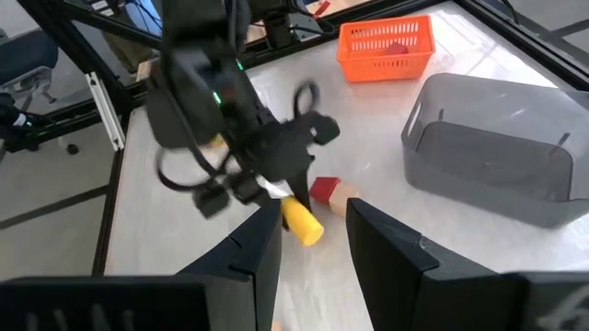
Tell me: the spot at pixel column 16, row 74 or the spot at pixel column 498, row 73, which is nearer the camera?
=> spot at pixel column 498, row 73
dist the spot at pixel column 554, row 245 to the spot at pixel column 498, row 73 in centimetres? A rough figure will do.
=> 29
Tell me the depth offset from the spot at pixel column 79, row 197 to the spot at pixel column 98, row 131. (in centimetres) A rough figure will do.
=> 35
